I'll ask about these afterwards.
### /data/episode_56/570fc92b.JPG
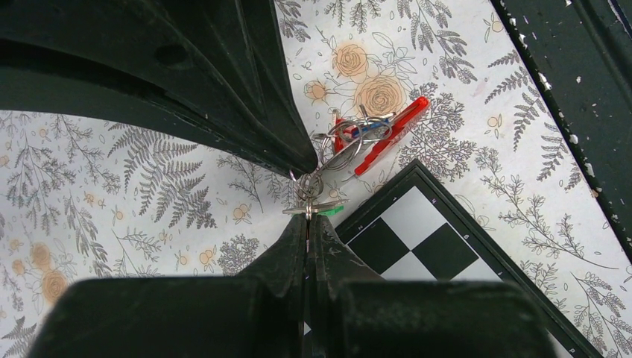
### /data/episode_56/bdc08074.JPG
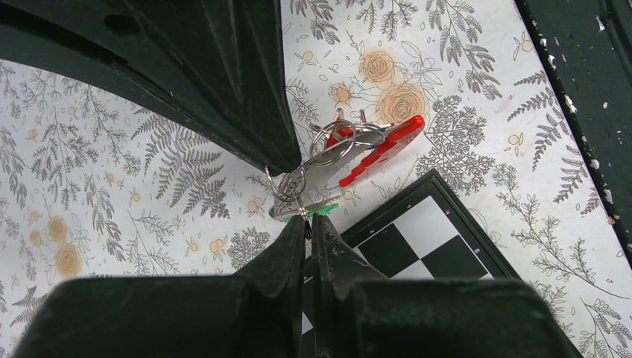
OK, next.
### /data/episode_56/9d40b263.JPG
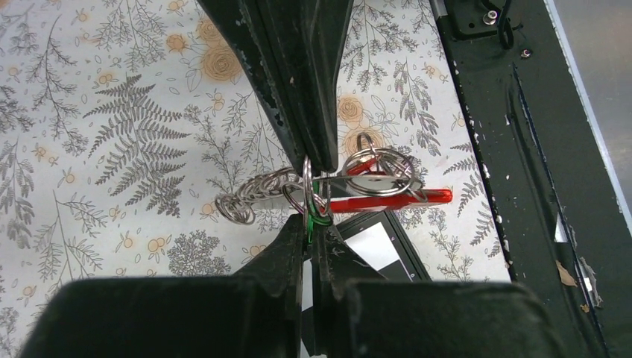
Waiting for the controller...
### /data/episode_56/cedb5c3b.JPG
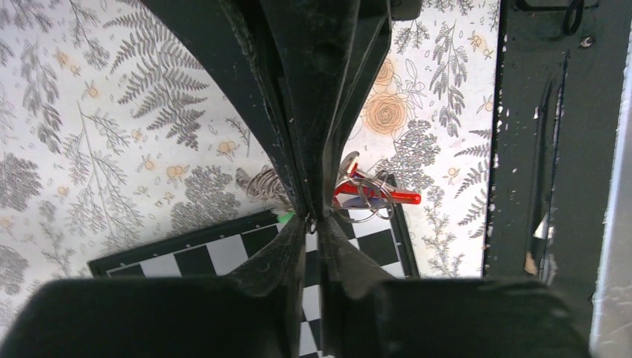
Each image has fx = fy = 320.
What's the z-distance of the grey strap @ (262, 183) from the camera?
32.8 centimetres

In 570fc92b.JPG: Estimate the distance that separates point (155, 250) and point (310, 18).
27.4 centimetres

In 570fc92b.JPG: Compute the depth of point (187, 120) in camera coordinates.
10.0 centimetres

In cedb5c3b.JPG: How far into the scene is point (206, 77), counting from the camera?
31.3 centimetres

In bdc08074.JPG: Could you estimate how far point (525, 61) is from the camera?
24.8 centimetres

